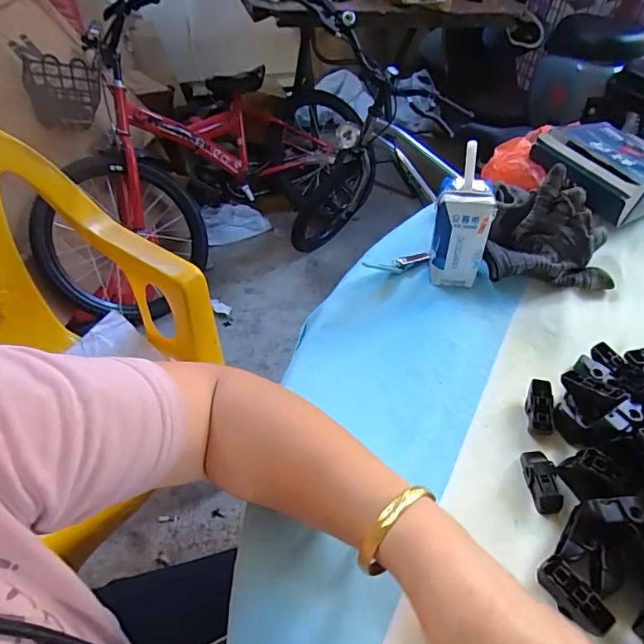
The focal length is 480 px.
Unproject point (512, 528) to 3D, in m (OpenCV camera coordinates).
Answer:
(0.134, 0.142, 0.318)

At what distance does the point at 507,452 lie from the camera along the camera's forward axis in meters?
0.358

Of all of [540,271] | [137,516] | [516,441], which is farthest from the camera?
[137,516]

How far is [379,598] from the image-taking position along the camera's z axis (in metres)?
0.290

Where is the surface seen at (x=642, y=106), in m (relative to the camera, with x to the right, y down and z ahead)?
(1.177, -0.788, 1.667)

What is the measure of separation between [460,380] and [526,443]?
0.074m

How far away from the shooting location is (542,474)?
1.080 ft

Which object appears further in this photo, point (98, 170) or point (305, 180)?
point (305, 180)

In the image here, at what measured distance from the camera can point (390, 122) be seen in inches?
56.86

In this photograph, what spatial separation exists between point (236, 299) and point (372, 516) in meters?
1.525

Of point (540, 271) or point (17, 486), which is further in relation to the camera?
point (540, 271)

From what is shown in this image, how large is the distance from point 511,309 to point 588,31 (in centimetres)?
195.0

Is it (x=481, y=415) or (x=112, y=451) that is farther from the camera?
(x=481, y=415)

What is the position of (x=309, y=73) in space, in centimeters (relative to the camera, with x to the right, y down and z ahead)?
(-4.3, -125.8, 244.7)

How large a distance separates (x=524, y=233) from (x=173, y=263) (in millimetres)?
617

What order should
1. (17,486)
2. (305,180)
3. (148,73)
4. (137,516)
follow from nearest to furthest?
(17,486) → (137,516) → (305,180) → (148,73)

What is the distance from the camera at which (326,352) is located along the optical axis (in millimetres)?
443

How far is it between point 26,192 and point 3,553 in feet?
4.573

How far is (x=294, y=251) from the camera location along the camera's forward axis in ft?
6.258

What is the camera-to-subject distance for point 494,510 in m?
0.326

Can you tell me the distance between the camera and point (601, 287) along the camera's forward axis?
0.482 meters

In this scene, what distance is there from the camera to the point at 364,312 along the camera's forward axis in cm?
46.4

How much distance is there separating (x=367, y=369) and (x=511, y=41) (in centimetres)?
250.0
